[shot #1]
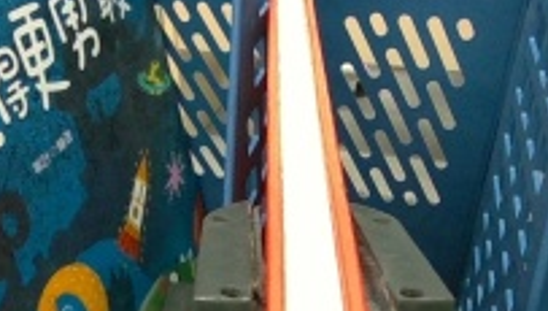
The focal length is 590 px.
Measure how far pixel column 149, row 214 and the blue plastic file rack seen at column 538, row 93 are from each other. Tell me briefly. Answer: Estimated: 14.9 centimetres.
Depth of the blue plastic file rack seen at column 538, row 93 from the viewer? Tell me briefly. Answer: Estimated at 17.7 centimetres.
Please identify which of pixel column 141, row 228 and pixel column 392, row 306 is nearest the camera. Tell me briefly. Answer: Pixel column 392, row 306 is closest.
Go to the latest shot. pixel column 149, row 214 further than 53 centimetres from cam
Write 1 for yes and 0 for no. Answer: 0
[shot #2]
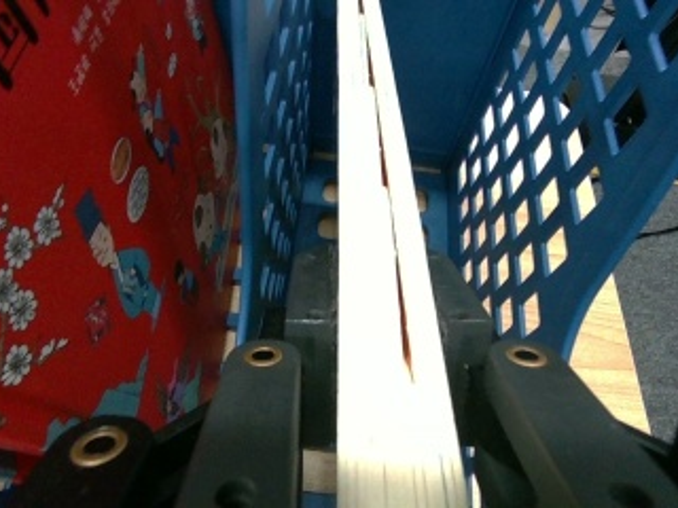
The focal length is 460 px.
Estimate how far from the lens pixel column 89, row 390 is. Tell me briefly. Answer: I'd estimate 10.1 centimetres.
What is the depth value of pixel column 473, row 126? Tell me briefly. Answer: Around 22.2 centimetres.
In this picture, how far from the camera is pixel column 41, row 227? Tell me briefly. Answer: About 8.5 centimetres.
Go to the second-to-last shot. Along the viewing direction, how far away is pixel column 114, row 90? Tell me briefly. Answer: Roughly 21.5 centimetres from the viewpoint.
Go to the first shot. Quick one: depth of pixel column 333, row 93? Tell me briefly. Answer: It's about 25.2 centimetres away.
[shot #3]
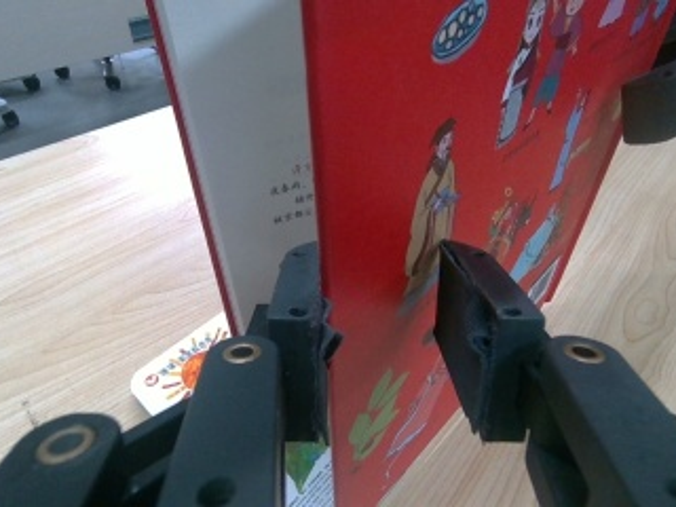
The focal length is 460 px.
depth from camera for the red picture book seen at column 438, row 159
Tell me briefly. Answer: Depth: 8.1 centimetres.
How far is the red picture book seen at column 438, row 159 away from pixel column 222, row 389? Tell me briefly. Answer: Roughly 5.2 centimetres in a straight line.
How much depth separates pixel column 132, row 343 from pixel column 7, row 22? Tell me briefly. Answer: Approximately 91.9 centimetres.
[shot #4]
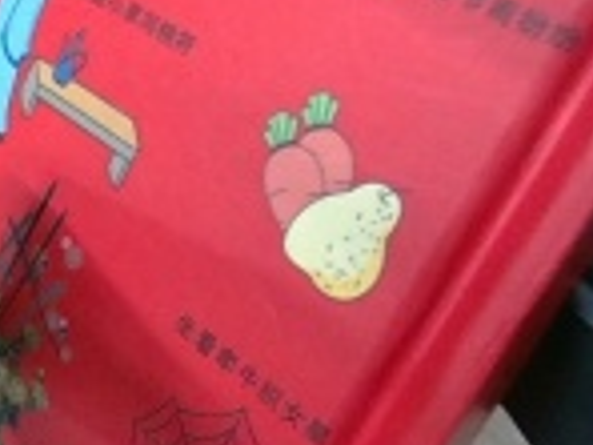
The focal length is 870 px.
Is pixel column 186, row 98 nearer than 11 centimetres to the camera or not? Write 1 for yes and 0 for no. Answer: 1
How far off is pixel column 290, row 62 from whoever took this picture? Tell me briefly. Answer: About 7.8 centimetres.
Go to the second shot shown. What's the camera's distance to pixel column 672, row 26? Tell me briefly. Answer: 96.8 centimetres.
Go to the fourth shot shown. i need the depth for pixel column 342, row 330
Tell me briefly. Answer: Estimated at 7.4 centimetres.
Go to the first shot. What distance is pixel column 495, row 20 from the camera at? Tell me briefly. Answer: 22.2 centimetres, roughly.
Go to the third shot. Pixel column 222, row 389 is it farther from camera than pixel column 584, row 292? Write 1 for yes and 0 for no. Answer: 0
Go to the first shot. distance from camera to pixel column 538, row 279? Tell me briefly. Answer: Estimated at 14.6 centimetres.
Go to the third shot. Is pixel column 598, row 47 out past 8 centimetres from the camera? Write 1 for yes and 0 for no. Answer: 1
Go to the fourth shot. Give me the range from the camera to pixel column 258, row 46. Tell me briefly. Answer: About 8.0 centimetres.
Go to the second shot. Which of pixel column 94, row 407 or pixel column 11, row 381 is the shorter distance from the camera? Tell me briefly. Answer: Pixel column 11, row 381 is closer to the camera.
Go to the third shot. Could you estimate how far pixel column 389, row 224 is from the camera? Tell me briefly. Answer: Roughly 7.9 centimetres from the viewpoint.
